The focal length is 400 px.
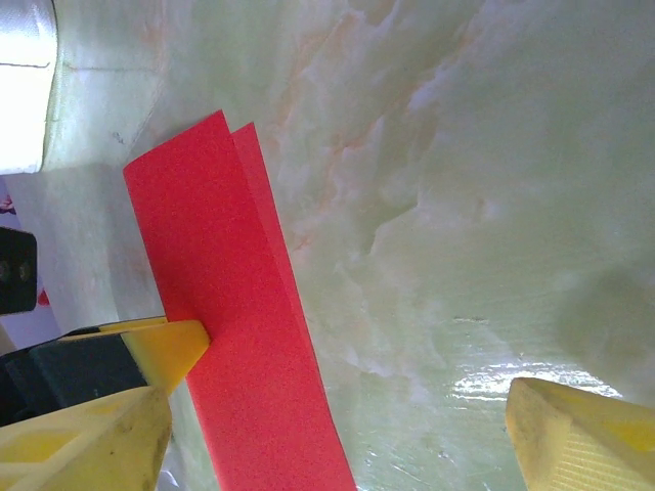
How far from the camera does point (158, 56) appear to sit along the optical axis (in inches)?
7.96

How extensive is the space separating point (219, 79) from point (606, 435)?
0.576ft

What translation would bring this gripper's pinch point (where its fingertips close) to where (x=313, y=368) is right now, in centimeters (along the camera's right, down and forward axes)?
(-0.9, 1.8, 8.4)

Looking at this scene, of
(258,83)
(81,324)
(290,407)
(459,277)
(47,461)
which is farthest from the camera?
(81,324)

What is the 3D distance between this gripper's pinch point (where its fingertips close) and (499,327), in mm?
51

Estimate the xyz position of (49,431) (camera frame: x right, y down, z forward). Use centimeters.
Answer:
(-5.1, 3.4, 7.1)

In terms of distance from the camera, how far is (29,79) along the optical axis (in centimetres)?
31.4

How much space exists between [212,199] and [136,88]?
9.2cm

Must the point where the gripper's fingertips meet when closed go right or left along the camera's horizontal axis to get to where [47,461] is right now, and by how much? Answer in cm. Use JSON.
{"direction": "left", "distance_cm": 4.6}

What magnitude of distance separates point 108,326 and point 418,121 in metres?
0.21

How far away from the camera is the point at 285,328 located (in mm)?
181

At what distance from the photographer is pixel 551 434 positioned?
7.6 cm

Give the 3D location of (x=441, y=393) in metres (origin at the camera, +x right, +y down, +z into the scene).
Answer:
(0.037, 0.049, 0.132)

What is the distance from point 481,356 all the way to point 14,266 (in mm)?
221

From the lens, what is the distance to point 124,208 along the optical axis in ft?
0.95

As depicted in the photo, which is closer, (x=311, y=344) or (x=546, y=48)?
(x=546, y=48)

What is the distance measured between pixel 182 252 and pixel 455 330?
0.512 ft

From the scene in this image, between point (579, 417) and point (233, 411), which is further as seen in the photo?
point (233, 411)

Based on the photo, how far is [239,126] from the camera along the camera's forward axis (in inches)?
6.68

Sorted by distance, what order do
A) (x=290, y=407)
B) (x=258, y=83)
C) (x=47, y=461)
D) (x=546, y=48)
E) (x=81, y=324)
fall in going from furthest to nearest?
(x=81, y=324) → (x=290, y=407) → (x=258, y=83) → (x=546, y=48) → (x=47, y=461)

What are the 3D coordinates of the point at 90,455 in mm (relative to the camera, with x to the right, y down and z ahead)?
(-40, 35, 66)

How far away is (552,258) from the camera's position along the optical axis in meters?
0.10

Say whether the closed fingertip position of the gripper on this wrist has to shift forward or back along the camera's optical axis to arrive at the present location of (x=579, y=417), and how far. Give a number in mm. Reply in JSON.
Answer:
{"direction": "back", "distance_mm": 23}

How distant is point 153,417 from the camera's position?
87 mm

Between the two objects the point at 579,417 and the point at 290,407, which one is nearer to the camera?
the point at 579,417

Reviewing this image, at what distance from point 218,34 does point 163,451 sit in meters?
0.15

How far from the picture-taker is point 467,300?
0.12 metres
